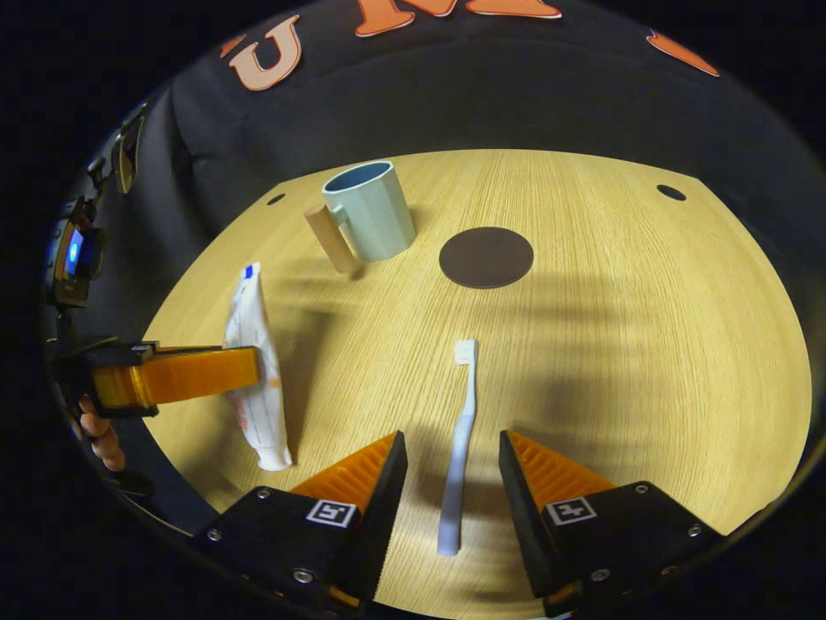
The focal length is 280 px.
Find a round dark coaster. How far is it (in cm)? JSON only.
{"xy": [486, 257], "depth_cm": 24.7}
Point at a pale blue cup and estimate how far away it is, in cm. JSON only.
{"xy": [370, 211], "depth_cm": 22.6}
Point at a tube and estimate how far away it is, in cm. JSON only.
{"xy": [261, 412], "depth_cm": 14.6}
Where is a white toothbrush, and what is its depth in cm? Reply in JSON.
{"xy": [461, 430], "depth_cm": 15.8}
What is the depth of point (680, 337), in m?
0.163
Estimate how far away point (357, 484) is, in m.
0.086
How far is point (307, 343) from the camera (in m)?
0.226
